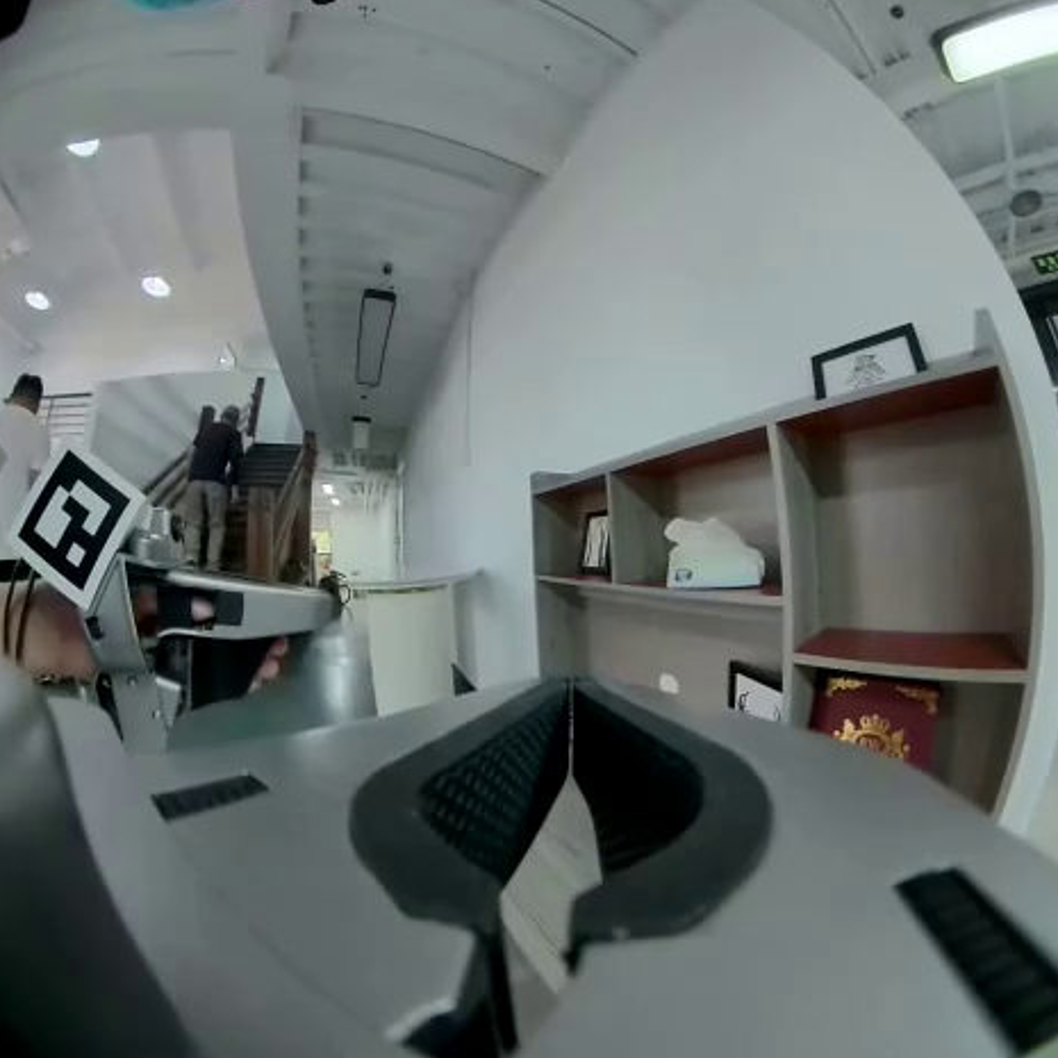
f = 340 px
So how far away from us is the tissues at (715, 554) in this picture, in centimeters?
45.7 centimeters
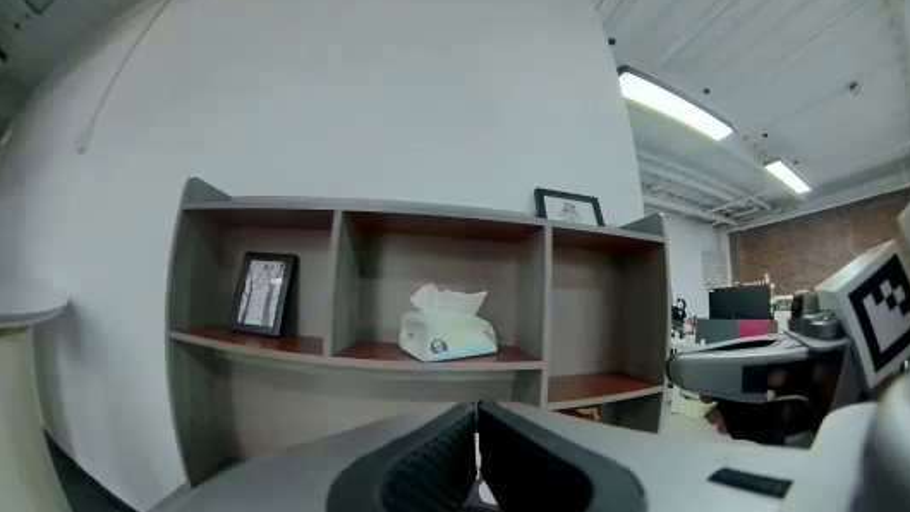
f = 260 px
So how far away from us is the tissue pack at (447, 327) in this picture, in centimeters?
35.4 centimeters
